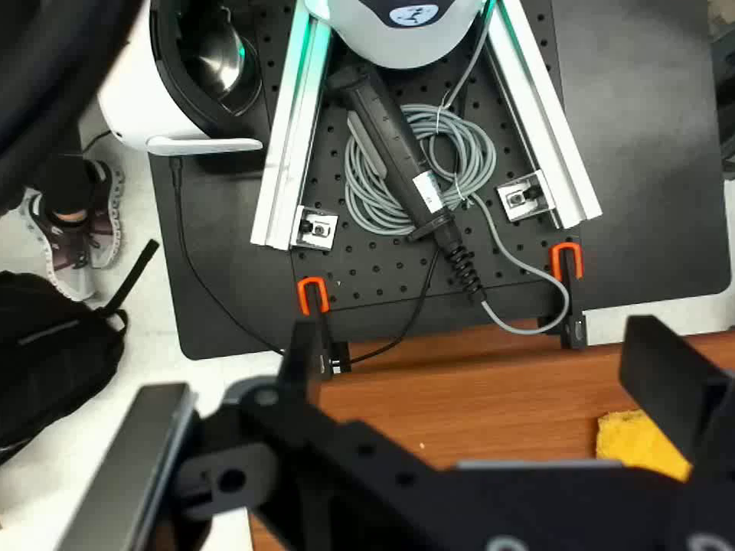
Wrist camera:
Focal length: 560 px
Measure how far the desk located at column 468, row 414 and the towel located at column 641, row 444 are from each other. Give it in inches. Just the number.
6.9

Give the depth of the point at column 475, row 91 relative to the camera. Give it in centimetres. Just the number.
59.5

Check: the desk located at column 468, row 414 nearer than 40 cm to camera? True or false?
false

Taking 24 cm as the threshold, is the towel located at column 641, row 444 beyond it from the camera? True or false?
true

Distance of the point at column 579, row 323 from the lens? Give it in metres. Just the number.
0.589

